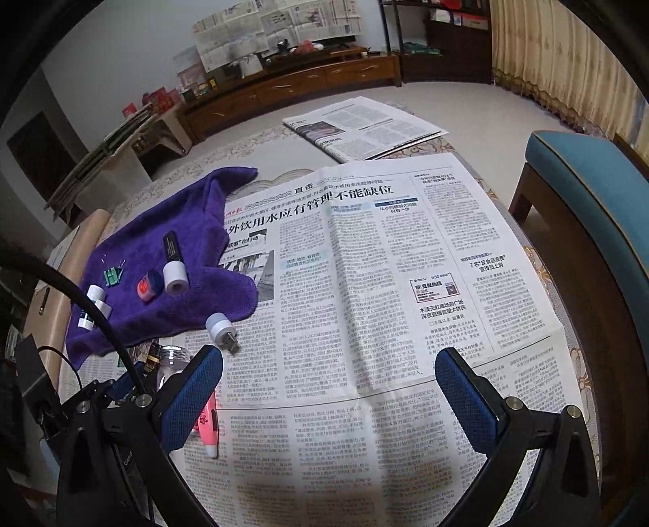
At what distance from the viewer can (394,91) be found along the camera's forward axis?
1498 millimetres

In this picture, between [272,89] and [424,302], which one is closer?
[424,302]

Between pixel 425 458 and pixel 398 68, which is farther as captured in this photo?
pixel 398 68

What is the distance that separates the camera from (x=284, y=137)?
410mm

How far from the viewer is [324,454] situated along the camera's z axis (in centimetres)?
14.8

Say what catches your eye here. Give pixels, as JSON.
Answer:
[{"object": "blue chair", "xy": [588, 186]}]

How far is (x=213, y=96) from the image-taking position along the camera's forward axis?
1.42 m

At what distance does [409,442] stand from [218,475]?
0.16 metres

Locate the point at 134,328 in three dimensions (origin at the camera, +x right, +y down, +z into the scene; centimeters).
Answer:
(-21.9, 5.7, 21.3)

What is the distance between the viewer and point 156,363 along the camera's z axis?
19.6 cm

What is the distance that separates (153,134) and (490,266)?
2.37m

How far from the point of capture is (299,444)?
15.5cm

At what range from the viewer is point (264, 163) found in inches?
14.50

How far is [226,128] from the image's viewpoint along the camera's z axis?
168.6cm

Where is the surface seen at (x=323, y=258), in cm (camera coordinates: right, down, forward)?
(-0.6, -1.7, 23.8)

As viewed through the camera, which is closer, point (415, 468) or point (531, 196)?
point (415, 468)

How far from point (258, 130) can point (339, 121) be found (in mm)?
1416

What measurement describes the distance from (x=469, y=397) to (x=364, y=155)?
31.7 centimetres
